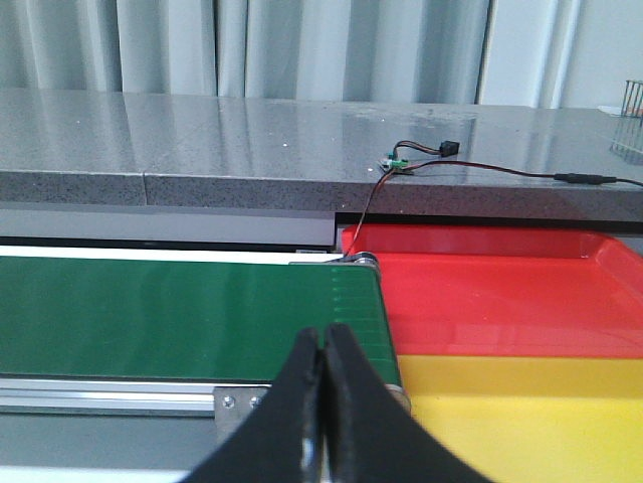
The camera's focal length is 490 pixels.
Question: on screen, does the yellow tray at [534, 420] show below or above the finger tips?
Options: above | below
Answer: below

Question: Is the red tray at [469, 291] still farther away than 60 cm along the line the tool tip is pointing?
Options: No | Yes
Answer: No

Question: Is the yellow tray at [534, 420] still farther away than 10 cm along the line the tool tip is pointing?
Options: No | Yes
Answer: Yes

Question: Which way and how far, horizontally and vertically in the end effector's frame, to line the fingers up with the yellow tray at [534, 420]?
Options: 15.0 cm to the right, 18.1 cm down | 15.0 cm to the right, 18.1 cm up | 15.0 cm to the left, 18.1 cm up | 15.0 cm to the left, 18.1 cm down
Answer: 15.0 cm to the right, 18.1 cm down

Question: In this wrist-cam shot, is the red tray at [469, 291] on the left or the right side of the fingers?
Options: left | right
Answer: right

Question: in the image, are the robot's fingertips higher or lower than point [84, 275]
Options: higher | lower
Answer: lower

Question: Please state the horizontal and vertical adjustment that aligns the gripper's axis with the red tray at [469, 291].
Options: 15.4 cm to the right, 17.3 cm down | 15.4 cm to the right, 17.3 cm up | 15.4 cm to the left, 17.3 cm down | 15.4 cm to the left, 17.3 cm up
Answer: 15.4 cm to the right, 17.3 cm down

